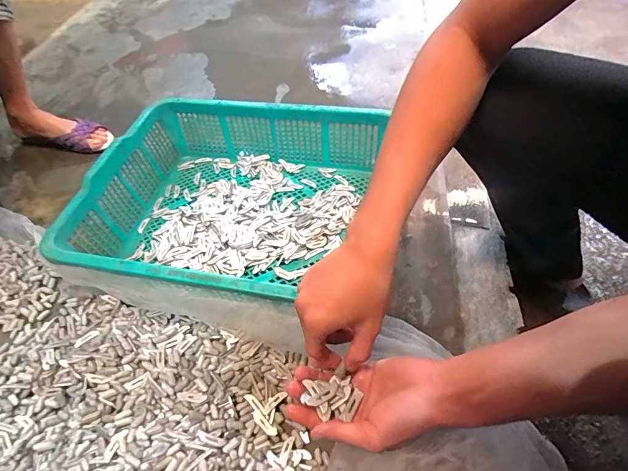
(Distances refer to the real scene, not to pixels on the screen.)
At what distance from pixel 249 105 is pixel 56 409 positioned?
538mm

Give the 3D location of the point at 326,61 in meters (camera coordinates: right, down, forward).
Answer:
(0.035, -0.465, 0.985)

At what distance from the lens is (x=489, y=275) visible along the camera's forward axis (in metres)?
0.557

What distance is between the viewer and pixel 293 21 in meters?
1.185

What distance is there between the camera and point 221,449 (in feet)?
1.368

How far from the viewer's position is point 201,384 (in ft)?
1.532

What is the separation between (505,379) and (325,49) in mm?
1003

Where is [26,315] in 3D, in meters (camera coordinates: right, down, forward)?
(-0.444, 0.123, 0.567)

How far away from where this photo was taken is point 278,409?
0.459 m

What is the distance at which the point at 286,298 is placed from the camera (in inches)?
16.97

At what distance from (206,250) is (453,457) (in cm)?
43.9

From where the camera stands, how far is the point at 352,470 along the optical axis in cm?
41.5

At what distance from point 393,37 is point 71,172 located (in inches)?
35.45

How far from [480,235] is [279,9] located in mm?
1062

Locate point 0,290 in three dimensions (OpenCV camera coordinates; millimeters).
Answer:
(-508, 88, 596)

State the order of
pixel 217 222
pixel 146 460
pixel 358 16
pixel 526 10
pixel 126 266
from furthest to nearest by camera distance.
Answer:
pixel 358 16
pixel 217 222
pixel 126 266
pixel 146 460
pixel 526 10

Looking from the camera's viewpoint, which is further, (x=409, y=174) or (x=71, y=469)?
(x=71, y=469)

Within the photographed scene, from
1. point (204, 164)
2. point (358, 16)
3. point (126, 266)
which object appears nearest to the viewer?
point (126, 266)

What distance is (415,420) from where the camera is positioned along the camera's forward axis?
0.309 meters

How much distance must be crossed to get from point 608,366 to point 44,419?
60.0 cm

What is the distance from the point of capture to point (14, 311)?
57.2cm

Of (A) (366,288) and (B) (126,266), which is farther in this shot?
(B) (126,266)

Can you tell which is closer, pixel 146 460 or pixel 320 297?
pixel 320 297
